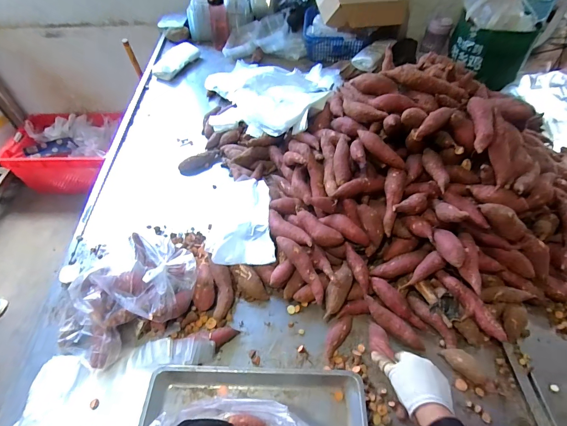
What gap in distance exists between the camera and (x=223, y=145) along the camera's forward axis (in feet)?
3.363

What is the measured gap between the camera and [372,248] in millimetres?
699

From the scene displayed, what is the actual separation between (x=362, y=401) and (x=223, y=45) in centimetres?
144.5

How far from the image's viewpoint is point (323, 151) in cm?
77.9

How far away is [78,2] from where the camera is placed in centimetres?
160.3

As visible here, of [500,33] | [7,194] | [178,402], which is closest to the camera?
[178,402]

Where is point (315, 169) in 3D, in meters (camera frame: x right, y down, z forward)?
(0.076, -0.102, 0.764)

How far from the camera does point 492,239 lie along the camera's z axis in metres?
0.657

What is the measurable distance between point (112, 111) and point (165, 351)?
5.984ft

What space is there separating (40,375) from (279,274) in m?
0.470

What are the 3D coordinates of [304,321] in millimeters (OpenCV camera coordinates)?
(45, 227, 681)

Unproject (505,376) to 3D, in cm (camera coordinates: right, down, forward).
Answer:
(41.3, 30.4, 60.4)

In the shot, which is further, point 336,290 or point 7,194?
point 7,194

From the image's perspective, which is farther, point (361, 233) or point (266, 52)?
point (266, 52)

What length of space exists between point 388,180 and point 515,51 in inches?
31.93

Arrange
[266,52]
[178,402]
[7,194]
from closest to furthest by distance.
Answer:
[178,402] < [266,52] < [7,194]

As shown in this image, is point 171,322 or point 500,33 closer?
point 171,322

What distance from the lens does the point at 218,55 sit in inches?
56.15

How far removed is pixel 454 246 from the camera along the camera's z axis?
61.4 centimetres

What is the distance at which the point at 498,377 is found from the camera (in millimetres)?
610

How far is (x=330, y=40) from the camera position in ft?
4.104

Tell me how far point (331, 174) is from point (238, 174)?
0.272 meters

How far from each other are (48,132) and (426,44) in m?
2.107
